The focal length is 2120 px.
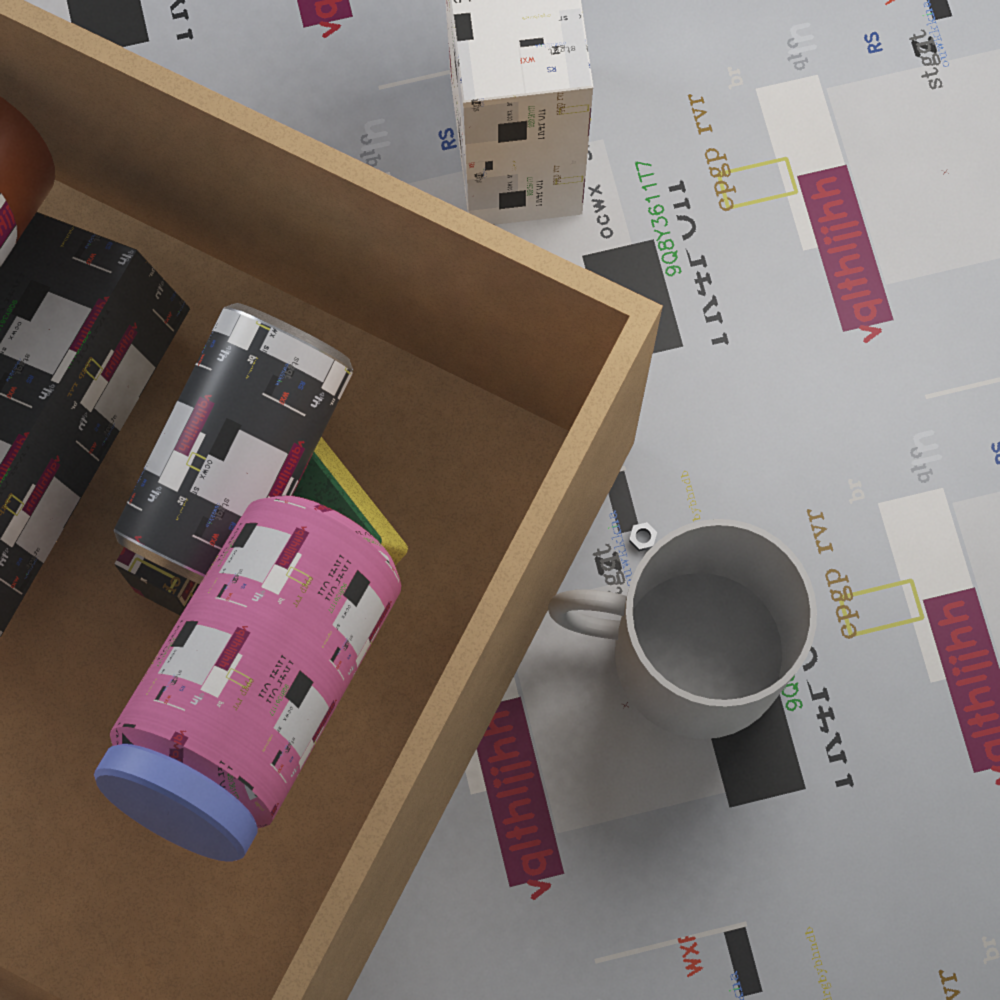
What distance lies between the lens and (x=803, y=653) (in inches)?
39.01

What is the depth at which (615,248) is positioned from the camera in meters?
1.159

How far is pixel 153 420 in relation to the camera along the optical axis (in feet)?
3.719

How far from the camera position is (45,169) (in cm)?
102.6

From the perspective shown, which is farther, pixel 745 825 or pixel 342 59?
pixel 342 59

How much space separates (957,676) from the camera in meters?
1.101

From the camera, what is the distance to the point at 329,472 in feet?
3.246

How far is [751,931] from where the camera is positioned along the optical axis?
106.9 centimetres

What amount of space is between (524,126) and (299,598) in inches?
11.40

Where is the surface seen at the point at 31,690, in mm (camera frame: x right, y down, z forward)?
(-242, 99, 1098)

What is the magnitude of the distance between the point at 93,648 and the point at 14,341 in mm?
169

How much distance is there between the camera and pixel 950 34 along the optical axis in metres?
1.190

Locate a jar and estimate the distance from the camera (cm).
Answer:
[249, 677], 86.8 cm

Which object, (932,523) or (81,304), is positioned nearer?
(81,304)

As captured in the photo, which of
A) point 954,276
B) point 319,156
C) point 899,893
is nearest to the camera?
point 319,156

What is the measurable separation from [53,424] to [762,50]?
0.451 meters

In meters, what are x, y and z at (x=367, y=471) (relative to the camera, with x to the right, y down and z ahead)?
(-0.070, -0.015, 1.126)

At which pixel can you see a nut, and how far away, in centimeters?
(642,528), 111.5 centimeters

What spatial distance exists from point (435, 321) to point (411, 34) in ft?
0.701
